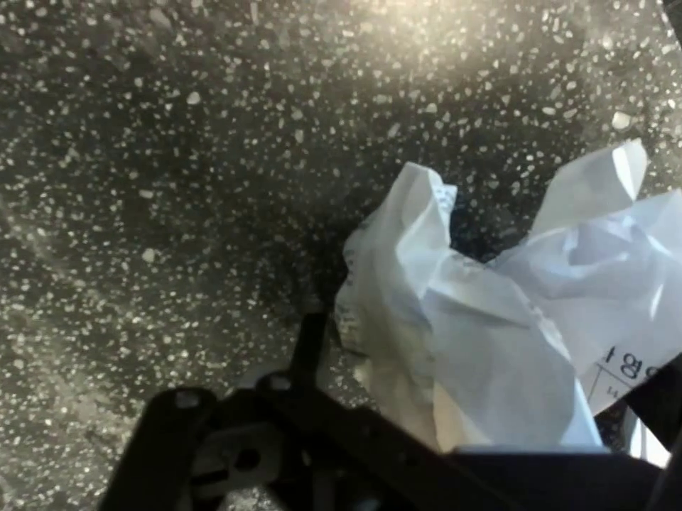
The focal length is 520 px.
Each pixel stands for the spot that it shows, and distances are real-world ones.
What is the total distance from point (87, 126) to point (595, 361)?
15.9 cm

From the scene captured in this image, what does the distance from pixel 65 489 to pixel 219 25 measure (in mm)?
175

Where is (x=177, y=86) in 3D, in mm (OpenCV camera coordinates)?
(-48, -50, 158)

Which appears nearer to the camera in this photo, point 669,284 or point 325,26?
point 669,284

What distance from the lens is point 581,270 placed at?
0.418 ft

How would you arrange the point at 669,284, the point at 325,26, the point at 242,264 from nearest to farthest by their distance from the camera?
the point at 669,284 < the point at 325,26 < the point at 242,264

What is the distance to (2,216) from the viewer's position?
0.172m

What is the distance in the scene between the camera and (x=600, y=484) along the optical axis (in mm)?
85

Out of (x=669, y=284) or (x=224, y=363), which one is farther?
(x=224, y=363)

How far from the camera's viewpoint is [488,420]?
12.5 cm

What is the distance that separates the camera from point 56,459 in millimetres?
197

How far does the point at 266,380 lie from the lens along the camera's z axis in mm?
115

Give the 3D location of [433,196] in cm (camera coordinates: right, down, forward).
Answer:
(2.5, -1.6, 13.9)

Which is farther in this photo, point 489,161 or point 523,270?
point 489,161

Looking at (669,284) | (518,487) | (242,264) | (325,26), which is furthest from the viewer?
(242,264)

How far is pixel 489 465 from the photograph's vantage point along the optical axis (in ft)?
0.293

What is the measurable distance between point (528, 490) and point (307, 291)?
10.4 cm

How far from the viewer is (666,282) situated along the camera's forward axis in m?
0.122

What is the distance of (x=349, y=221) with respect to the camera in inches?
6.58

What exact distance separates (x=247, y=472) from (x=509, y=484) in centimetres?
5.7

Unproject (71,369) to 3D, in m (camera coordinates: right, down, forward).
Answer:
(-0.093, 0.040, 0.186)

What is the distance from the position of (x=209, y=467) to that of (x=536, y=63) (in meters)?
0.138

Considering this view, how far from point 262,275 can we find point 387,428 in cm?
9.2
